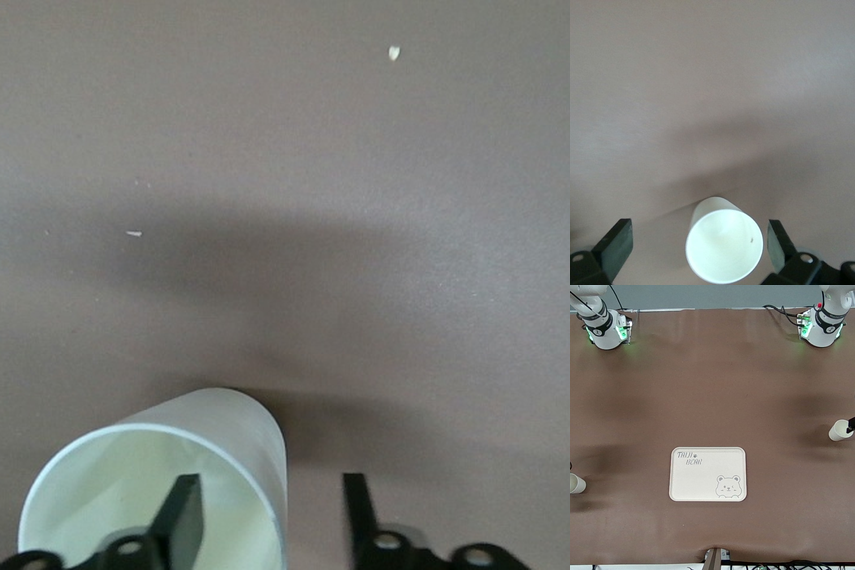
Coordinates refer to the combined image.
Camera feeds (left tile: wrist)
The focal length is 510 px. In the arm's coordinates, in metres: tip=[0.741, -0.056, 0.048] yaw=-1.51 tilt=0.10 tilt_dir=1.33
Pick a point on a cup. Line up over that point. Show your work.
Cup: pixel (226, 443)
Going straight down, the gripper lands at: (280, 468)
Gap right in the picture ≈ -0.009 m
Gap up in the picture ≈ 0.026 m
Picture right, in the arm's axes = (cos(yaw), sin(yaw)) = (cos(-1.51), sin(-1.51)) = (0.061, -0.998)
Picture up, in the arm's axes = (-sin(yaw), cos(yaw)) = (0.998, 0.061)
Move = gap right · picture right + gap up · picture up = -0.009 · (0.061, -0.998) + 0.026 · (0.998, 0.061) = (0.025, 0.011) m
Target = tip + move = (0.741, -0.056) + (0.025, 0.011) = (0.766, -0.045) m
Length of the move = √(0.025² + 0.011²) = 0.027 m
Lined up before the move (within 0.02 m)? 0.027 ≥ 0.02, so no
